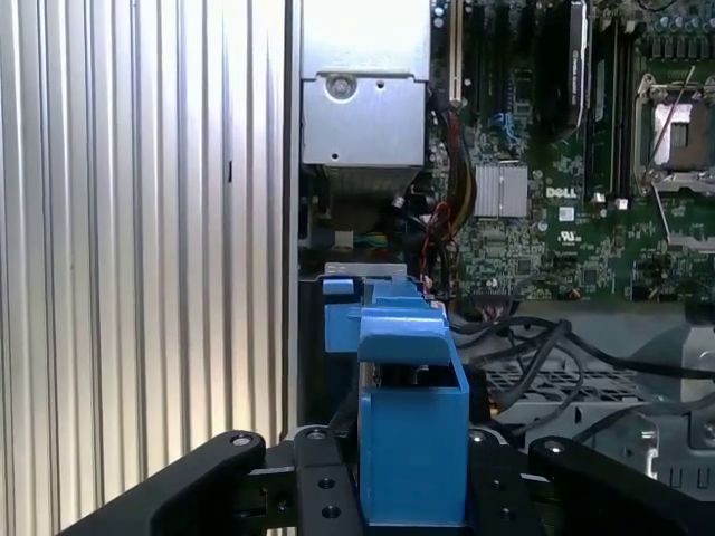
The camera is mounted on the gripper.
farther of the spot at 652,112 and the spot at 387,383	The spot at 652,112
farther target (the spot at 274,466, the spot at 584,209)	The spot at 584,209
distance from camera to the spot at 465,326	0.375 metres
